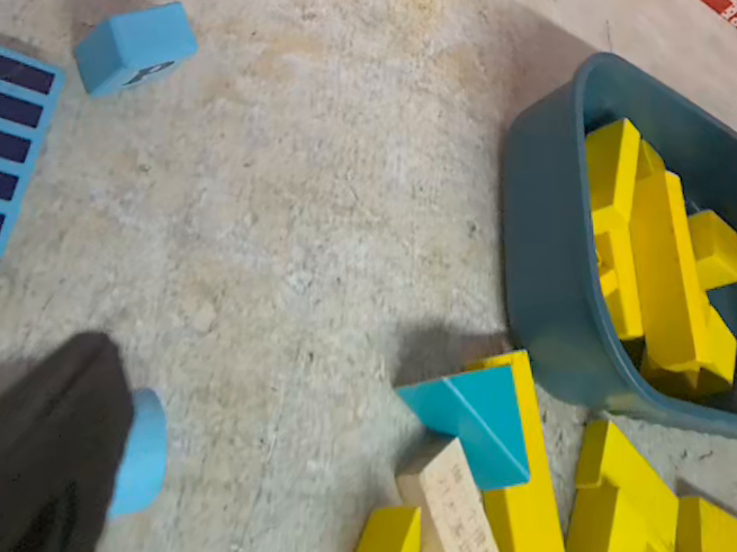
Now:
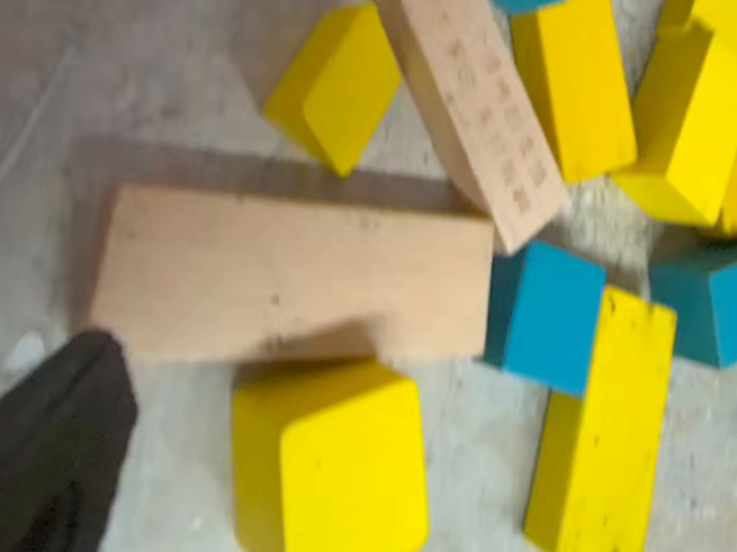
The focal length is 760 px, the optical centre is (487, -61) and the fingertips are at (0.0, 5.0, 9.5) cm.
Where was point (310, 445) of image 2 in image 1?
out of view
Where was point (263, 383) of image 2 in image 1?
out of view
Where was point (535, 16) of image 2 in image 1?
[503, 491]
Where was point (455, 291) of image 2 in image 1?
out of view
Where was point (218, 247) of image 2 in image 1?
out of view
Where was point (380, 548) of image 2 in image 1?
out of view
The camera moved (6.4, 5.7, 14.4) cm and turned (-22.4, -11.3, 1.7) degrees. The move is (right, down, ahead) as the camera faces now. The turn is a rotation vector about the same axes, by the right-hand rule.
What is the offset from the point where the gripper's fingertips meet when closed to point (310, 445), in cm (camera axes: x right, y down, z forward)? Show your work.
In image 1: out of view, so can't triangulate
Estimated depth ~ 14.1 cm
Right of the camera ~ -3.3 cm
Down from the camera ~ 8.8 cm
Offset = (right, down, depth) - fingertips = (-3.3, 8.8, 14.1) - (0.0, 5.0, 9.5) = (-3.3, 3.8, 4.6) cm
Between the fingers? no
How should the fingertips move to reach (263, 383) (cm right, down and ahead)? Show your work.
In image 1: out of view, so can't triangulate
Estimated depth ~ 16.1 cm
Right of the camera ~ -4.7 cm
Down from the camera ~ 8.8 cm
Offset = (right, down, depth) - fingertips = (-4.7, 8.8, 16.1) - (0.0, 5.0, 9.5) = (-4.7, 3.8, 6.6) cm
Between the fingers? no
